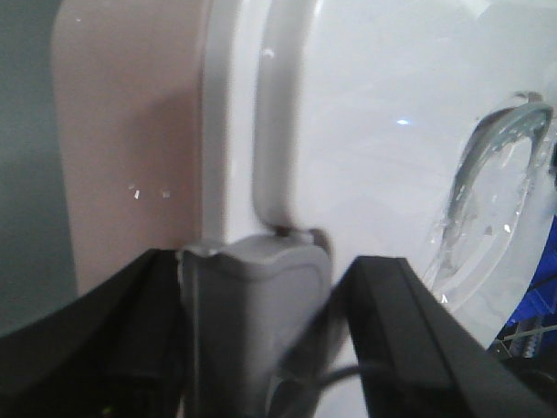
From the camera, how far is the grey latch @ [257, 298]? Reply in plain English. Answer: About 8.9 centimeters from the camera.
Estimate the distance between the camera and the glossy lid @ [380, 125]. Reply in plain English. Answer: Depth: 11.7 centimeters.
Which is the closer of the two, the point at [550, 69] or the point at [132, 346]? Reply in plain English. Answer: The point at [132, 346] is closer to the camera.
Please compute the straight-line distance between the grey latch @ [257, 298] and the glossy lid @ [380, 125]. Reply in plain English. Answer: I'd say 5.7 centimeters.
From the camera, how far is the point at [514, 247]? Reply in plain English. Answer: 31.7 centimeters.
please estimate depth for the white bin @ [124, 153]
Reply in plain English. Answer: It's 10.0 centimeters away.
From this vantage point, how far off is the point at [297, 309]? Reply in plain English. Answer: About 9.9 centimeters from the camera.
Need to know the nearer one: the point at [322, 189] or the point at [101, 345]. Reply in plain English. Answer: The point at [101, 345] is nearer.
